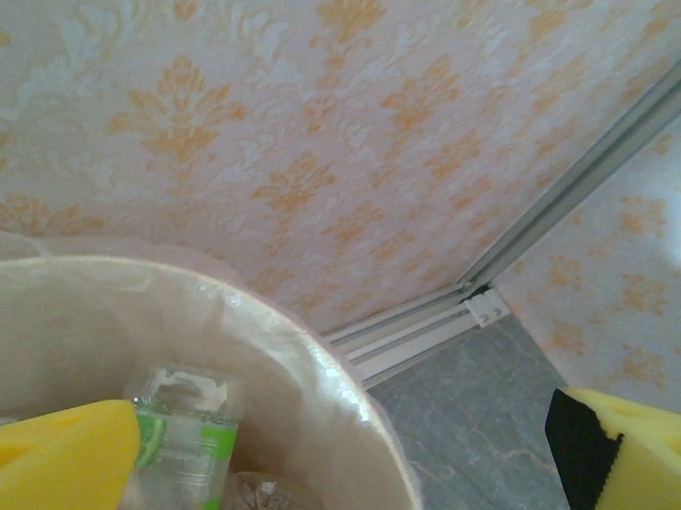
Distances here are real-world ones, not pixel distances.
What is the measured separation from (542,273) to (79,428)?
62.8 centimetres

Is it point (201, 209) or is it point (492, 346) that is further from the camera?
point (492, 346)

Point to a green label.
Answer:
[186,436]

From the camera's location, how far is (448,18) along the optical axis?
207mm

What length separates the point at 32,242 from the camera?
179 millimetres

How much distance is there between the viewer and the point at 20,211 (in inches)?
7.10

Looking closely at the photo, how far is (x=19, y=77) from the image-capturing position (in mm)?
137

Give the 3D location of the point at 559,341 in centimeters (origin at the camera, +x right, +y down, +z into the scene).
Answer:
(32.5, 12.4, 60.3)

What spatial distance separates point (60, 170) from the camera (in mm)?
173

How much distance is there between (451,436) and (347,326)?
0.186 m

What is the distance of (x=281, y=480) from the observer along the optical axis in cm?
23.8

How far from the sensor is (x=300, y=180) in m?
0.260

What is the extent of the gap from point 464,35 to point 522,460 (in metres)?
0.490

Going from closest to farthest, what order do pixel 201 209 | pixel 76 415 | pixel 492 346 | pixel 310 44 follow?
1. pixel 76 415
2. pixel 310 44
3. pixel 201 209
4. pixel 492 346

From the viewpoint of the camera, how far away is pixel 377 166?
0.945 ft

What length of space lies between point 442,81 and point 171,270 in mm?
185

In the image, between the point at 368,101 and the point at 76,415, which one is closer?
the point at 76,415

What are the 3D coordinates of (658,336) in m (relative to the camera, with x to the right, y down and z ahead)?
(0.384, 0.096, 0.493)
